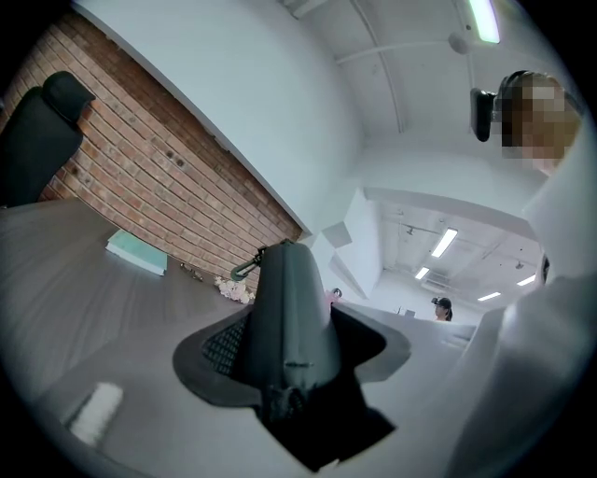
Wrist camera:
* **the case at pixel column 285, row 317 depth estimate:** 8.0 centimetres.
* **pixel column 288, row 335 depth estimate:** 7.2 centimetres.
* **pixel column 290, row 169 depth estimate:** 91.0 centimetres.
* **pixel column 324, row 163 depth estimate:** 114.7 centimetres.
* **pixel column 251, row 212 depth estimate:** 93.2 centimetres.
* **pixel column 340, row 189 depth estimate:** 134.3 centimetres.
